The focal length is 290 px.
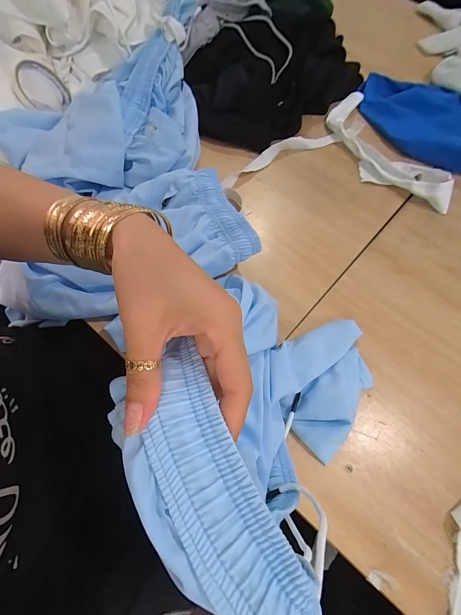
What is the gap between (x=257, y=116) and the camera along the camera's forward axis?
561 mm

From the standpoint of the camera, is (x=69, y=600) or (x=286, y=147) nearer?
(x=69, y=600)

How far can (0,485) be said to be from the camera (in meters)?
0.22

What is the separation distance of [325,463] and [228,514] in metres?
0.23

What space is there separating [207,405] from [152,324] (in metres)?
0.05

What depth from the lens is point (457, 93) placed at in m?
0.64

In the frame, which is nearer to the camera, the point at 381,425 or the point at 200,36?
the point at 381,425

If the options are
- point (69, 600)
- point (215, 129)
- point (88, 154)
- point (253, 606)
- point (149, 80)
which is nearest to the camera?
point (253, 606)

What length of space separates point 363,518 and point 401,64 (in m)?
0.95

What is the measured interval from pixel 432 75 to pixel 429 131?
0.18 meters

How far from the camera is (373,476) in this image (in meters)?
0.32

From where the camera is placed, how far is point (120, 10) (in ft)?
1.70

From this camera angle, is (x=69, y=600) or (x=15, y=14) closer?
(x=69, y=600)

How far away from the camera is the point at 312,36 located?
1.993ft

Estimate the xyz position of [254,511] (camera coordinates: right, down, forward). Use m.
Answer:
(0.011, 0.097, 0.133)

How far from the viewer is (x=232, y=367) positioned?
0.15m

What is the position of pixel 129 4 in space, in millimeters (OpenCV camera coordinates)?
(-167, -494, 516)

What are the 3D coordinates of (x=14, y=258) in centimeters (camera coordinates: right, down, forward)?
(-19.6, -4.3, 26.7)

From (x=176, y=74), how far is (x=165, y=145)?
0.462ft

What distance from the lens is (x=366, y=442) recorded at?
13.22 inches

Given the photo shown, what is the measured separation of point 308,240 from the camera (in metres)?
0.47

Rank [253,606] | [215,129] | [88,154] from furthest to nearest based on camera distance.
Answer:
[215,129]
[88,154]
[253,606]

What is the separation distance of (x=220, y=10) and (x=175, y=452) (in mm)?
746
